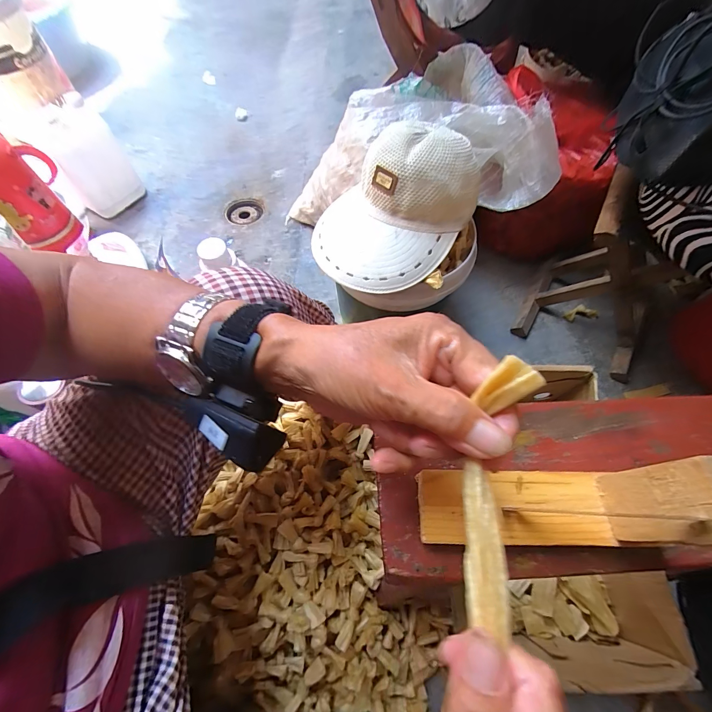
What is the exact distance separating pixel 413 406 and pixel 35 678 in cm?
27.1

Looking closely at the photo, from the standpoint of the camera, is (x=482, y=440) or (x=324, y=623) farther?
(x=324, y=623)

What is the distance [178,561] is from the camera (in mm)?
283

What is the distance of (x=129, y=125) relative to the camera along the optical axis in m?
1.188

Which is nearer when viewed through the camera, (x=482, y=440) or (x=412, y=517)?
(x=482, y=440)

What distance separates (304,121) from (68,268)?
1.245m

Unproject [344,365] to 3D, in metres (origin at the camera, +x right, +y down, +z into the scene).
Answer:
(-0.006, 0.005, 0.165)

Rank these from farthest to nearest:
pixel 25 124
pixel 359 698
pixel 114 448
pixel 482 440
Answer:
pixel 25 124, pixel 359 698, pixel 114 448, pixel 482 440

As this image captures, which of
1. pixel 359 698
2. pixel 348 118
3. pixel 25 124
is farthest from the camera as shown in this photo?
pixel 25 124

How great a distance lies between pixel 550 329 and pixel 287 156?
0.951 metres

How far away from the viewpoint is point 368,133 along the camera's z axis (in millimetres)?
679

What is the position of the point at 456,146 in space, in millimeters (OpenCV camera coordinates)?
(141, -294, 473)

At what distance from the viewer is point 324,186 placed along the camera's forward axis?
0.788 m

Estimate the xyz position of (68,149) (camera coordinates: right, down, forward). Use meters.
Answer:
(-0.753, -0.542, 0.886)

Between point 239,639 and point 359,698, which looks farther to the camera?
point 359,698

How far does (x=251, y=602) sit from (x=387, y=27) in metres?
1.121

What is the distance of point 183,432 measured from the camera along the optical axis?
0.302 m

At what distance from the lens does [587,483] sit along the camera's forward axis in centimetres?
23.0

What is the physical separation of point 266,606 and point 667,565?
1.420 ft

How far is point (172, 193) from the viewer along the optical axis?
1.079m

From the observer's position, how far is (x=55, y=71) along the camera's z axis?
3.359ft

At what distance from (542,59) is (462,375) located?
110.1 cm

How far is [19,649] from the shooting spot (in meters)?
0.190
